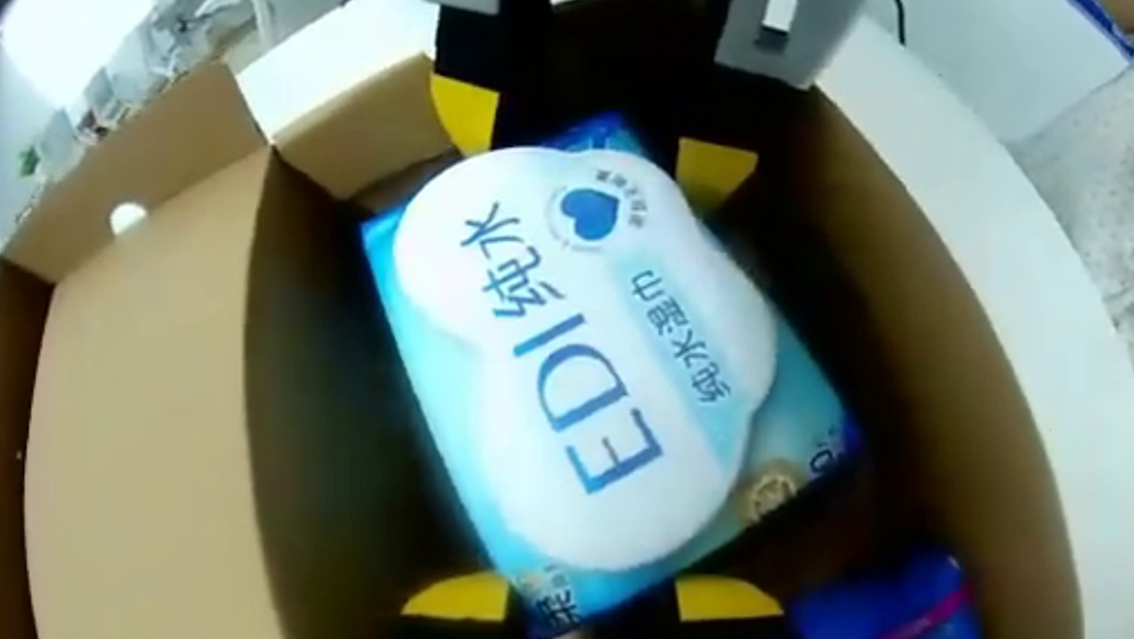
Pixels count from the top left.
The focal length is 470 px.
> Would you mind estimating how wide the wipes pack at pixel (626, 409) is?
~8.3 cm
> Work out how far the cardboard shoe box is from the camera's viewpoint.
~7.7 cm
> What depth would a depth sensor at the camera report for the wipes pack at pixel (626, 409)?
~9.8 cm
> Estimate the distance that separates the wipes pack at pixel (626, 409) and the cardboard shoe box at pixel (199, 503).
~10.2 cm
